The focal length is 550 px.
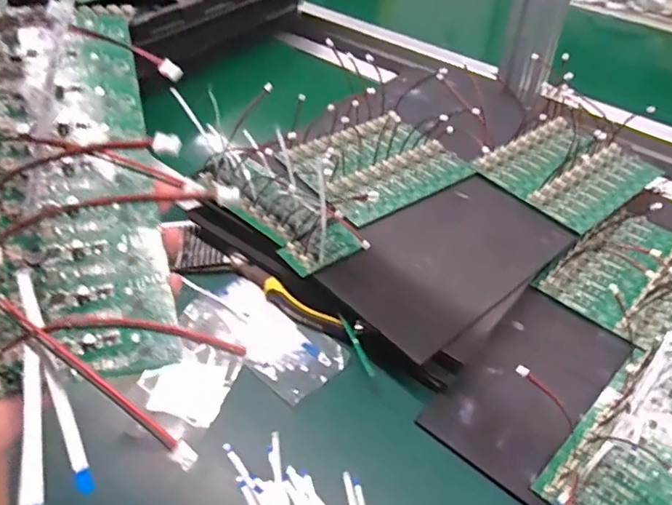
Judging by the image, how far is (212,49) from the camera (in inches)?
36.53

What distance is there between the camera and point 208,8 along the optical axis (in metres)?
0.883

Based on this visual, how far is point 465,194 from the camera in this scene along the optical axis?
648 millimetres

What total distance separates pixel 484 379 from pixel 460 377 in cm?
2.2

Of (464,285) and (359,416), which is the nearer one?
(359,416)

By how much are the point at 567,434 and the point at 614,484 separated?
0.048m

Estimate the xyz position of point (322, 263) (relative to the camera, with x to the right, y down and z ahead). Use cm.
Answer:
(-1.4, 1.1, 54.1)

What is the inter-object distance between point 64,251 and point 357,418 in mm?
310

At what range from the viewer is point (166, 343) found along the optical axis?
25.2 cm

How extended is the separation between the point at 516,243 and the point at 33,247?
1.561 feet

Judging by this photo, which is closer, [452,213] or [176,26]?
[452,213]

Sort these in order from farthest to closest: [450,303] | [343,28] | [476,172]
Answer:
[343,28] → [476,172] → [450,303]

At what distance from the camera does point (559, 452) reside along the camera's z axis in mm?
453

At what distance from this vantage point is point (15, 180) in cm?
25.0

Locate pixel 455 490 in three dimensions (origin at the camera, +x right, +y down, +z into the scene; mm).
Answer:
(98, 195, 447)

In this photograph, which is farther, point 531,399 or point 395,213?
point 395,213

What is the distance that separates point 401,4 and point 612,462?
1.311 metres

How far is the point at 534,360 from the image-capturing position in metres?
0.520

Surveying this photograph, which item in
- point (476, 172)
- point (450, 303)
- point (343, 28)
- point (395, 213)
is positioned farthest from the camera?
point (343, 28)

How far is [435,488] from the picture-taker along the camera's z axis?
0.448 metres

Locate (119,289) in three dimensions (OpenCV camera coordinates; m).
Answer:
(-0.101, 0.017, 0.254)

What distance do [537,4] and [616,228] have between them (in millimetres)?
334

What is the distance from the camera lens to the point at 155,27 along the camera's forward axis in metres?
0.822
